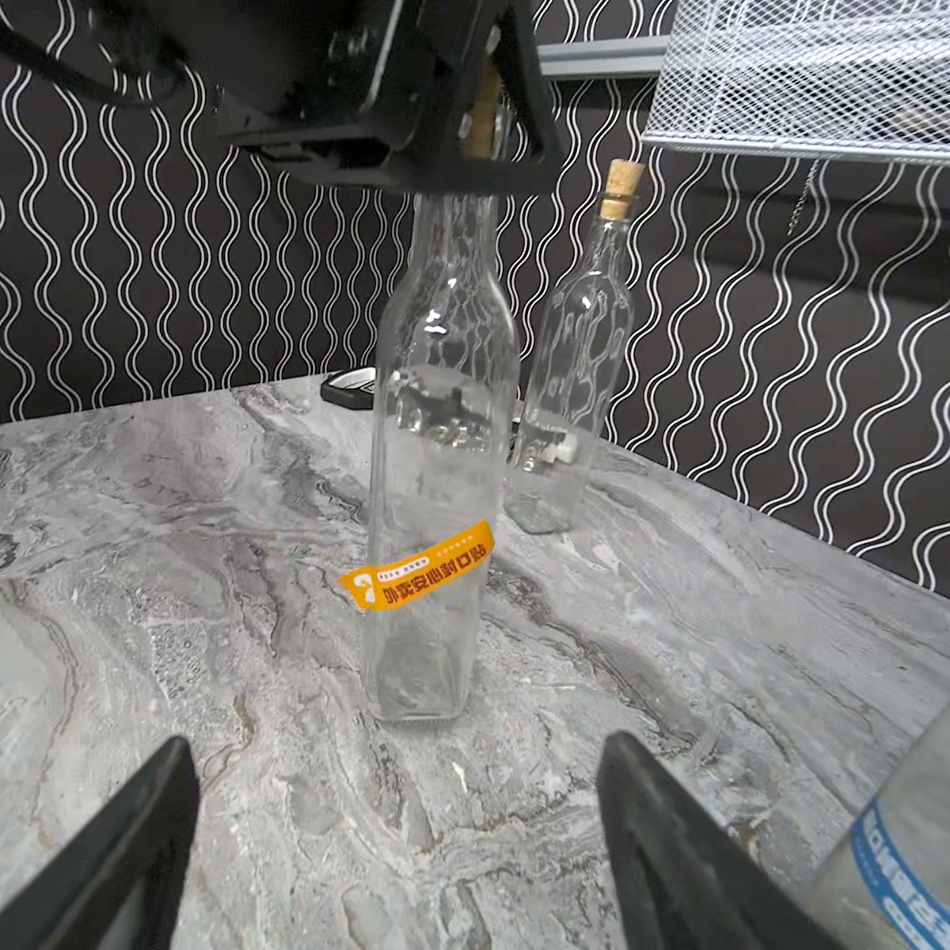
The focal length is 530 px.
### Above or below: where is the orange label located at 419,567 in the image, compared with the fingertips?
In the image, the orange label located at 419,567 is above the fingertips.

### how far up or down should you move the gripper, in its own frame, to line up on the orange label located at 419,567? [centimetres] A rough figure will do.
Go 5 centimetres down.

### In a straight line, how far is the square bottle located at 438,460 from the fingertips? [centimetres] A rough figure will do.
13 centimetres from the fingertips.

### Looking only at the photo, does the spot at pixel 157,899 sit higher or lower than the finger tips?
The spot at pixel 157,899 is lower in the photo.

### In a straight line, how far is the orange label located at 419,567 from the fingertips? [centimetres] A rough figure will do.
14 centimetres from the fingertips.

